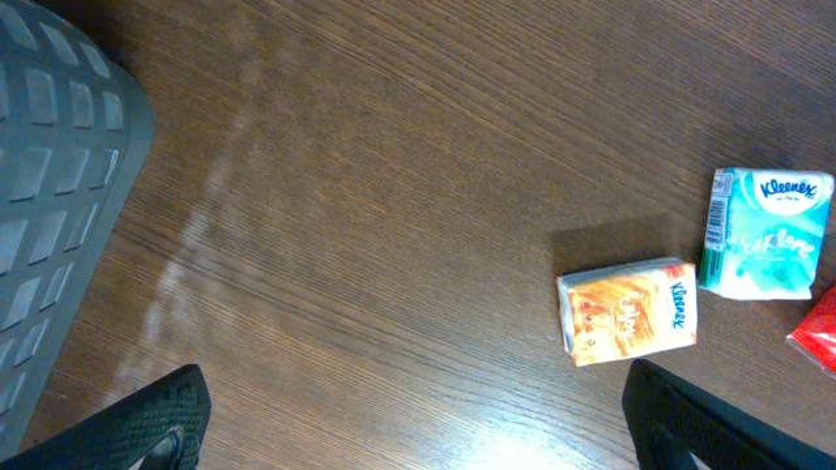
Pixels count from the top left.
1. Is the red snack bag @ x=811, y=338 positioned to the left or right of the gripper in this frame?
Easy: right.
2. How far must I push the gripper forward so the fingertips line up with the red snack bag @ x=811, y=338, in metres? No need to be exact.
It's 0.14 m.
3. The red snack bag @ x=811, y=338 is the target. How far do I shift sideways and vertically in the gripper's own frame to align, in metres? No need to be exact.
It's 0.25 m to the right and 0.10 m down.
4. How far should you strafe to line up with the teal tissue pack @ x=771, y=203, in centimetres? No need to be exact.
Roughly 20 cm to the right.
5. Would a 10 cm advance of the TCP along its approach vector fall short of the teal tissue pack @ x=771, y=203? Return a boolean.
True
